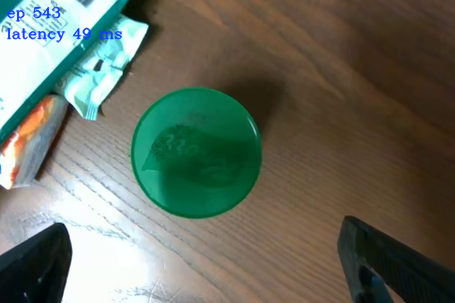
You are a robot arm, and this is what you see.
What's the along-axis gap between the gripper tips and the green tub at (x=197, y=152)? about 48 millimeters
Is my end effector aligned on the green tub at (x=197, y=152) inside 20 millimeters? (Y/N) Y
